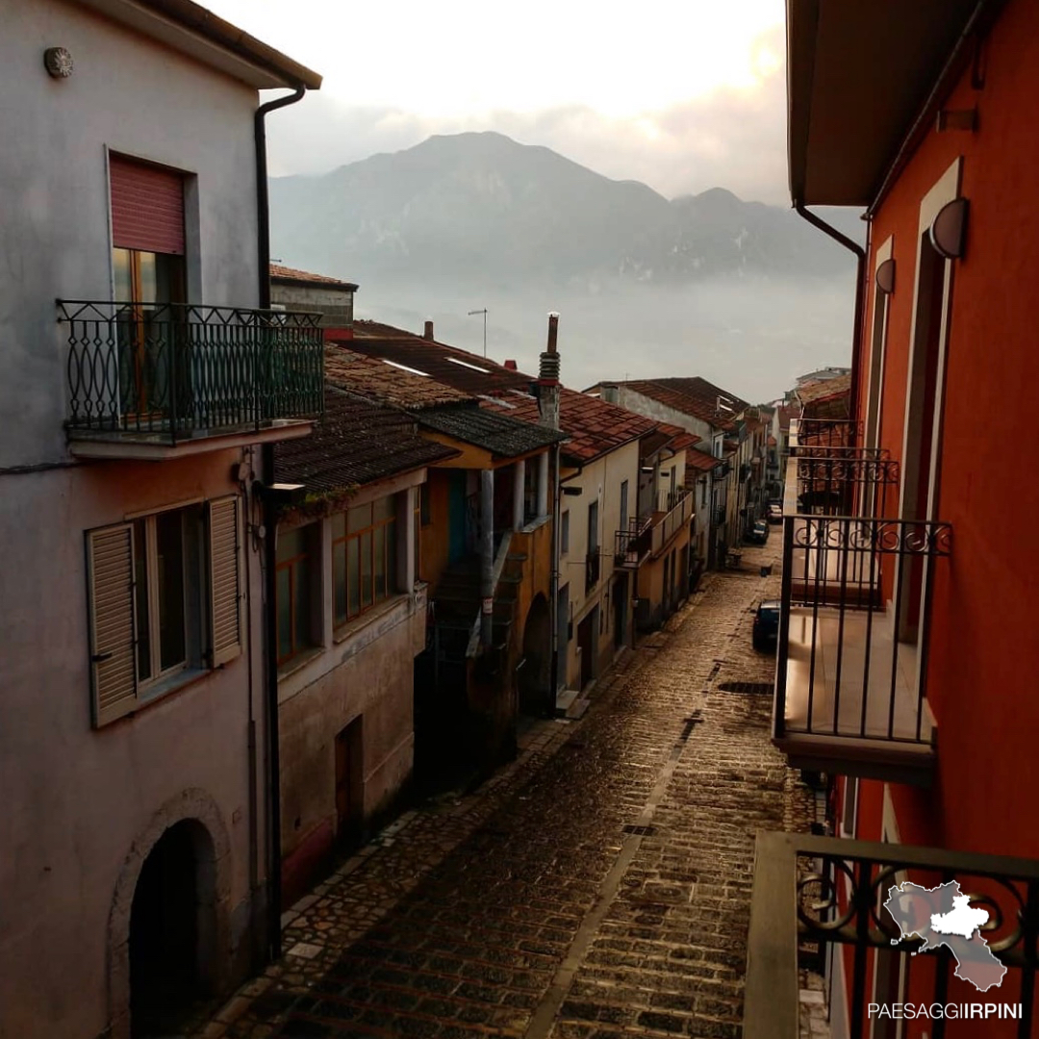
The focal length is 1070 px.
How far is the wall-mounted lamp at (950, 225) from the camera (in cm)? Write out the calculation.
Edge pixels: (957, 197), (950, 260)
Actual size ≈ 31.4 cm
Size in pixels = √((957 − 950)² + (260 − 197)²) = 63 px
Depth = focal length × actual size / size in pixels = 1070 × 31.4 / 63 = 533.3 cm
